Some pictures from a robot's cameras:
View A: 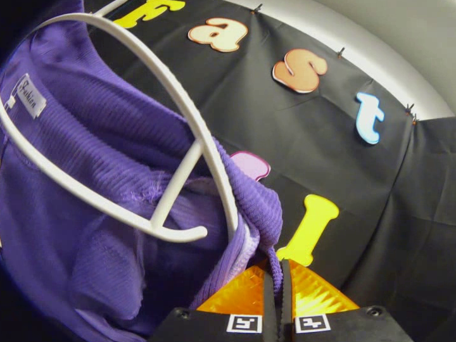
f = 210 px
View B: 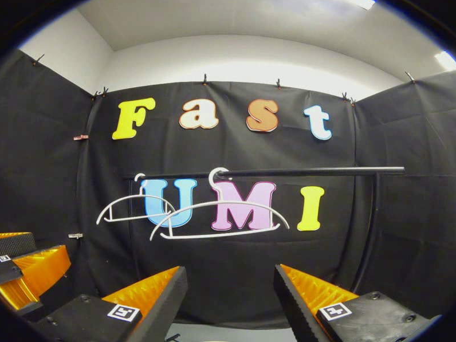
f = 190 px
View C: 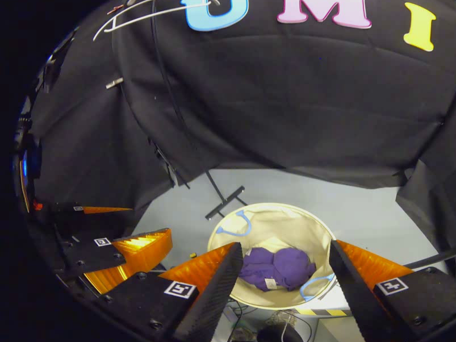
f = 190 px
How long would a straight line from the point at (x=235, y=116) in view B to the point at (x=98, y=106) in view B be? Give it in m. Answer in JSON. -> {"estimate_m": 0.970}
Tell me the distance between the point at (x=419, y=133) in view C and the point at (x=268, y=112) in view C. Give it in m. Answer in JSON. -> {"estimate_m": 0.825}
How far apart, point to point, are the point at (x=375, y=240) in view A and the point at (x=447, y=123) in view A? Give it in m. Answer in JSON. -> {"estimate_m": 0.840}
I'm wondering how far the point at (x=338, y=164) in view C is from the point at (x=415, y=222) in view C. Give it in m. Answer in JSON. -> {"estimate_m": 0.687}
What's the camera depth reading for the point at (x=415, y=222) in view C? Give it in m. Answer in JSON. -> {"estimate_m": 0.621}
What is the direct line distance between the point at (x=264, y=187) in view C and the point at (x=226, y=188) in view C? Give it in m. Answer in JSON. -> {"estimate_m": 0.263}
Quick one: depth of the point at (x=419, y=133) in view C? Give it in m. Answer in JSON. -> {"estimate_m": 0.529}
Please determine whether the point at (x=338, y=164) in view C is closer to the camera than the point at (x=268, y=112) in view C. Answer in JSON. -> {"estimate": false}
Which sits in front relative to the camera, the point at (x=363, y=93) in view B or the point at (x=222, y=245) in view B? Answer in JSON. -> {"estimate": "point at (x=222, y=245) in view B"}
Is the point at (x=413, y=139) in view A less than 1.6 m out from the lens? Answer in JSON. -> {"estimate": true}
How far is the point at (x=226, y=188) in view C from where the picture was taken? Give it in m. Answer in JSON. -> {"estimate_m": 1.269}
